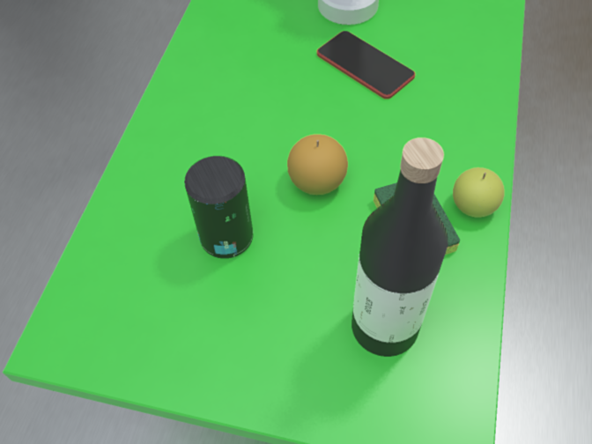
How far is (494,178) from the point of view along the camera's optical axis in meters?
0.768

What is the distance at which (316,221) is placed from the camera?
804mm

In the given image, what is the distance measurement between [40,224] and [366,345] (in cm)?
114.3

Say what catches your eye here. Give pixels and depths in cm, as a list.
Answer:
- bottle (400, 256): 54.0 cm
- phone (366, 64): 94.5 cm
- can (219, 205): 68.1 cm

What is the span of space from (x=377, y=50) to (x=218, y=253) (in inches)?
16.25

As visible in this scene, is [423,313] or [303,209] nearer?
[423,313]

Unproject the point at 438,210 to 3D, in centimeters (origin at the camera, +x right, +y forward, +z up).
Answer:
(17.2, 77.9, 1.3)

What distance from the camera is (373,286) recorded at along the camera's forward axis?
589 mm

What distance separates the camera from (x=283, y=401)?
2.228ft

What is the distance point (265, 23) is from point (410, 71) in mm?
247

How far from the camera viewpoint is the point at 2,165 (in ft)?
5.553

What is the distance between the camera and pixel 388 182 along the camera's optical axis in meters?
0.835

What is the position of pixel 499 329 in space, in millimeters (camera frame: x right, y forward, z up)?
(228, 718, -120)

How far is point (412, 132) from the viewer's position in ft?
2.891

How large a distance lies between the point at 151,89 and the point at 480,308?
55.2 centimetres

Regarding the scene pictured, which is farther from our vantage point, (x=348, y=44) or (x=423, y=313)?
(x=348, y=44)

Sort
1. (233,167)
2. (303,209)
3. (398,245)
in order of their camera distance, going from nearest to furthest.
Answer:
(398,245), (233,167), (303,209)

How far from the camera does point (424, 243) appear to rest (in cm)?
53.4
